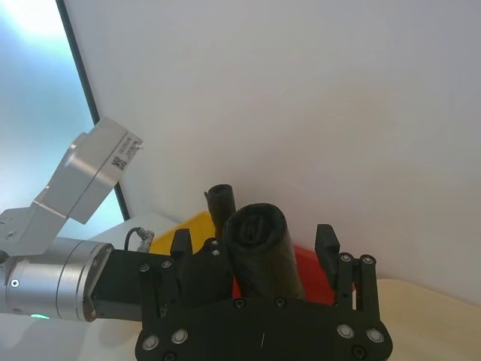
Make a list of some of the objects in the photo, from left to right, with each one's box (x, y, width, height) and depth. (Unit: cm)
- yellow plastic bin: [150, 211, 65, 44]; 62.9 cm
- black plastic bag roll: [204, 184, 32, 56]; 49.2 cm

